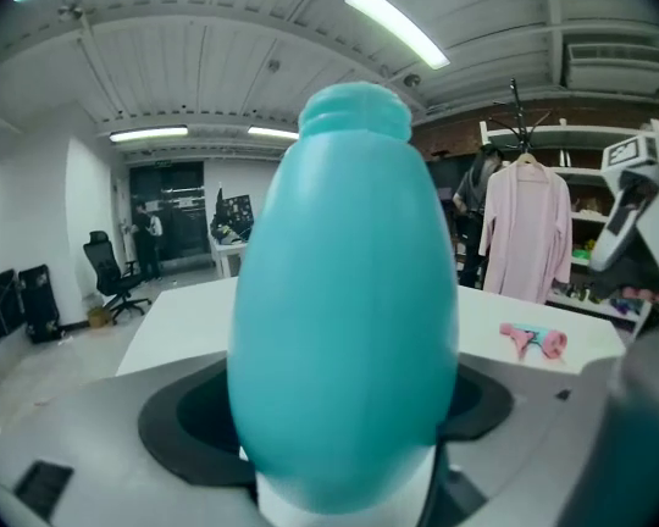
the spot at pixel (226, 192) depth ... 4203 millimeters
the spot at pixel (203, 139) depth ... 2921 millimeters
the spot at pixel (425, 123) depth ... 2580 millimeters
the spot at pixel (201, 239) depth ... 4011 millimeters
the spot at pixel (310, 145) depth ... 62 millimeters
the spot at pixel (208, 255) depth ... 4133 millimeters
